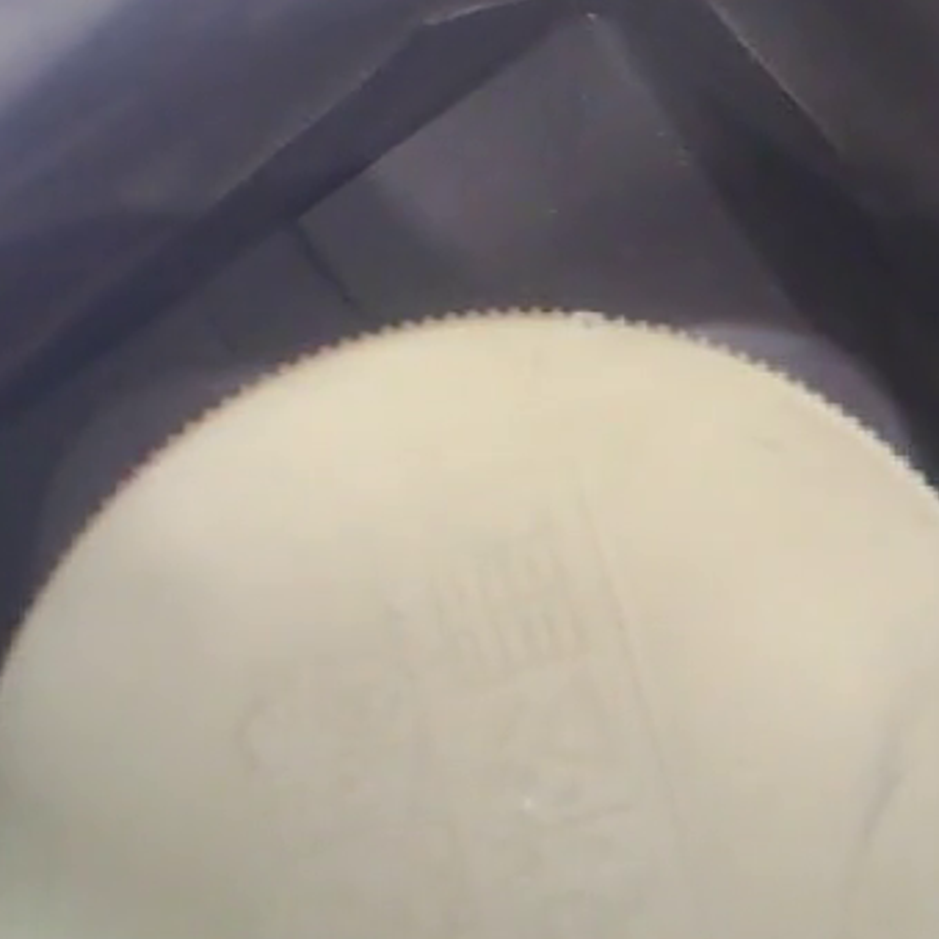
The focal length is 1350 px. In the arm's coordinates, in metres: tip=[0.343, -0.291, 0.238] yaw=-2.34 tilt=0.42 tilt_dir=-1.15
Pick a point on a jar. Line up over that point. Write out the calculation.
Jar: at (515, 722)
Spot straight below the gripper: (529, 744)
Gap right in the picture: about -0.006 m
Gap up in the picture: about 0.008 m
Picture right, in the arm's axes = (cos(yaw), sin(yaw)) = (cos(-2.34), sin(-2.34)) = (-0.696, -0.718)
Picture up, in the arm's axes = (-sin(yaw), cos(yaw)) = (0.718, -0.696)
Move = gap right * picture right + gap up * picture up = -0.006 * (-0.696, -0.718) + 0.008 * (0.718, -0.696) = (0.010, -0.001) m
New position = tip + move = (0.343, -0.291) + (0.010, -0.001) = (0.353, -0.292) m
Distance to move = sqrt(0.010^2 + (-0.001)^2) = 0.010 m
Lined up to begin with (within 0.02 m)? 0.010 < 0.02, so yes
